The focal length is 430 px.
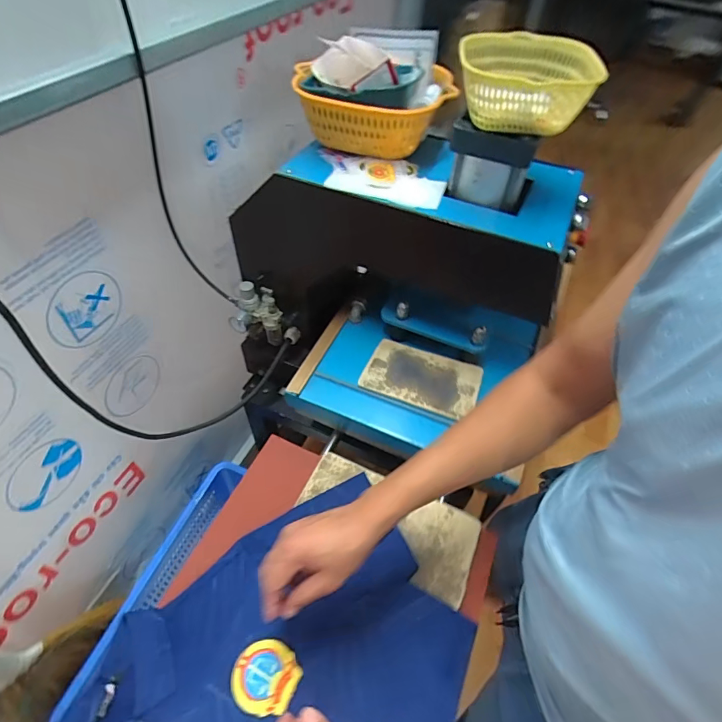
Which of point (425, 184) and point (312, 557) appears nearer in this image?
point (312, 557)

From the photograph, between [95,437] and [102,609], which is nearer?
[95,437]

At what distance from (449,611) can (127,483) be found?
737 mm

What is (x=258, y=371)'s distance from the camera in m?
1.01

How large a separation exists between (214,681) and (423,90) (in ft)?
2.79

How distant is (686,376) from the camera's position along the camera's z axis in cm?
25.4

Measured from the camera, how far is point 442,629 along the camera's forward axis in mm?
573

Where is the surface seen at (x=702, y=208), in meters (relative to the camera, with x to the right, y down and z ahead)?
(0.208, -0.093, 0.264)

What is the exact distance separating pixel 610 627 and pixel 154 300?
2.732 ft

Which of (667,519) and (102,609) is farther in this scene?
(102,609)

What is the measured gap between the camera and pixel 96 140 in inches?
23.28

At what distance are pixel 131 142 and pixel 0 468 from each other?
0.53m

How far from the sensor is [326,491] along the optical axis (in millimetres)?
681

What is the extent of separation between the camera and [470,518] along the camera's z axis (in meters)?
0.67

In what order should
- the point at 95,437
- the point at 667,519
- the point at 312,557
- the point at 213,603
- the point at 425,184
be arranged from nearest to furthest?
1. the point at 667,519
2. the point at 312,557
3. the point at 213,603
4. the point at 425,184
5. the point at 95,437

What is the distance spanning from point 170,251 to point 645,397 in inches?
31.13

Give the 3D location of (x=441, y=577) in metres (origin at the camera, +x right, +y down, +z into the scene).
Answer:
(0.113, 0.306, 0.613)

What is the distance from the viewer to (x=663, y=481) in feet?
0.88

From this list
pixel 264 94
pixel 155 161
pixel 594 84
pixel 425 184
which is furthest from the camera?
pixel 264 94

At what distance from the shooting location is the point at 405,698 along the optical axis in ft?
1.74

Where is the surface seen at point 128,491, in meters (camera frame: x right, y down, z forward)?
(-0.513, 0.287, 0.958)

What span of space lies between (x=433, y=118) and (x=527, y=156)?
0.17 meters

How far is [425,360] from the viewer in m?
0.78
